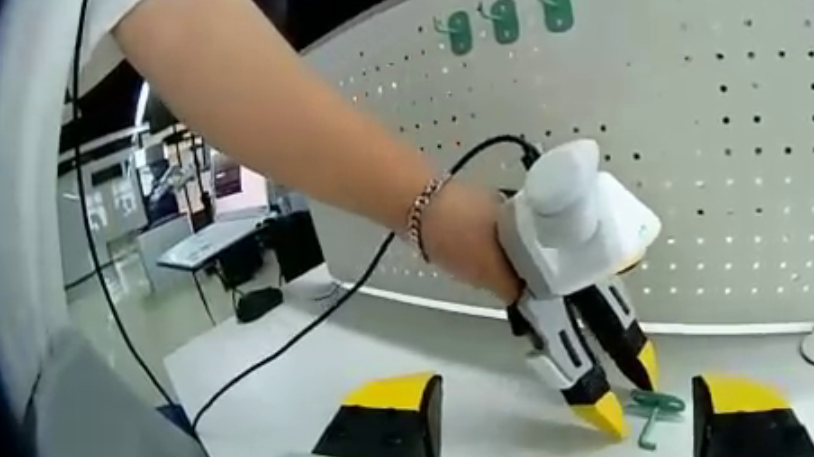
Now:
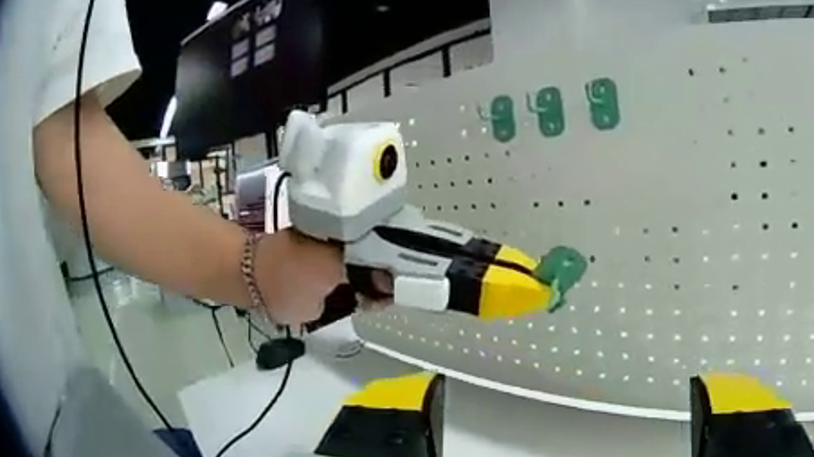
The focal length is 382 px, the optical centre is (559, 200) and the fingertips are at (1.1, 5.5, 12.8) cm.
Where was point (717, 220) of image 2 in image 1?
[676, 115]
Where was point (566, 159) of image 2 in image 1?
[522, 66]
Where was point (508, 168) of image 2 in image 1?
[466, 80]
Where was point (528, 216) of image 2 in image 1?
[487, 127]
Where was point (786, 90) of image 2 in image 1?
out of view
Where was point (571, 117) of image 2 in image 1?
[525, 23]
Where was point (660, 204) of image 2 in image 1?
[617, 102]
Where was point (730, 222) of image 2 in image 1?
[689, 116]
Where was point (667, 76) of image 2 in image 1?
out of view
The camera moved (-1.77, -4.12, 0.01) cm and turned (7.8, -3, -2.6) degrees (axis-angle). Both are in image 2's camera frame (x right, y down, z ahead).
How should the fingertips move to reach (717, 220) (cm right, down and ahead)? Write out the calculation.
In image 1: (676, 115)
Lens distortion: too large to triangulate
Depth by eye ≈ 29.6 cm
Right of the camera ≈ 13.0 cm
Down from the camera ≈ 1.7 cm
Offset = (right, down, depth) - fingertips = (13.0, 1.7, 29.6) - (1.1, 5.5, 12.8) = (11.9, -3.8, 16.8) cm
Between the fingers? no
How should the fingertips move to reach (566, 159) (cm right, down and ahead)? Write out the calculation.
In image 1: (522, 66)
Lens distortion: too large to triangulate
Depth by eye ≈ 34.4 cm
Right of the camera = (x - centre x) * depth / focal length = (566 - 559) * 34.4 / 382 = 0.6 cm
Down from the camera = (y - centre y) * depth / focal length = (159 - 200) * 34.4 / 382 = -3.7 cm
Offset = (right, down, depth) - fingertips = (0.6, -3.7, 34.4) - (1.1, 5.5, 12.8) = (-0.5, -9.2, 21.6) cm
Between the fingers? no
